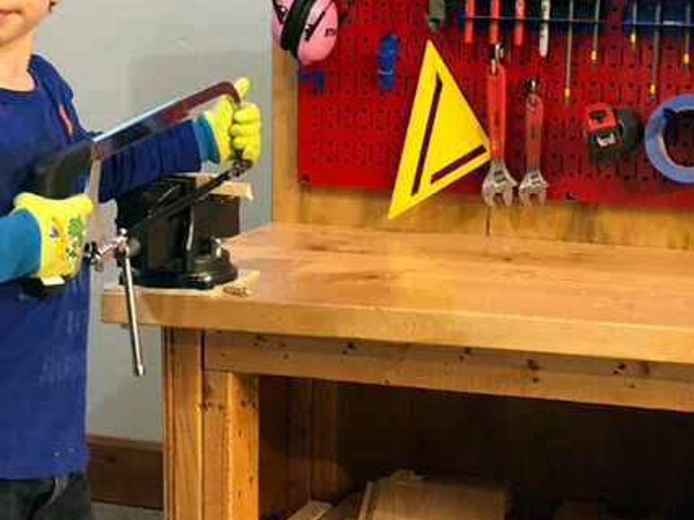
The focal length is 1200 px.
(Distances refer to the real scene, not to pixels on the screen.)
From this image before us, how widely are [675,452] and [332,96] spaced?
769 mm

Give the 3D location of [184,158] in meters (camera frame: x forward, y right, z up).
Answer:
(1.54, -0.21, 0.13)

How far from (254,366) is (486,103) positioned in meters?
0.55

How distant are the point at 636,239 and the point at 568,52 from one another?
29cm

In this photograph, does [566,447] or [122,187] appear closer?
[122,187]

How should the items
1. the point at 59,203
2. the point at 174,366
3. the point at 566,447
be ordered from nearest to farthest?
the point at 59,203
the point at 174,366
the point at 566,447

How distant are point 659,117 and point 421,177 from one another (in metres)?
0.35

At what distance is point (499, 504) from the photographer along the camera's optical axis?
1801 millimetres

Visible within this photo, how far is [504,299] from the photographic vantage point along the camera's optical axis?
53.8 inches

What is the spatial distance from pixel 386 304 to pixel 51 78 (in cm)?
49

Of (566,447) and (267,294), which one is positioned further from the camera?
(566,447)

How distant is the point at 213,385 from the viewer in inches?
58.8

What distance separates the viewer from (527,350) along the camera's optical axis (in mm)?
1301

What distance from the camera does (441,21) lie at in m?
1.73

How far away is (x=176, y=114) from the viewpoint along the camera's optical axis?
4.56ft

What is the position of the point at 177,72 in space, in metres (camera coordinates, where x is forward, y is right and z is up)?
(2.43, -0.34, 0.38)

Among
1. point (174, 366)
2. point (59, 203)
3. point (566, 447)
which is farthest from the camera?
point (566, 447)

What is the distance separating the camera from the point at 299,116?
185 centimetres

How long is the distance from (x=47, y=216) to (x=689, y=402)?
71cm

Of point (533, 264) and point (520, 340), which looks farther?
point (533, 264)

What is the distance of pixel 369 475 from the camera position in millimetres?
1995

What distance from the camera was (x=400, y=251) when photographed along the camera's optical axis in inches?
66.0

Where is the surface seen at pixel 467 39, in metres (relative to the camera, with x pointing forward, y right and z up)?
(1.74, 0.18, 0.32)
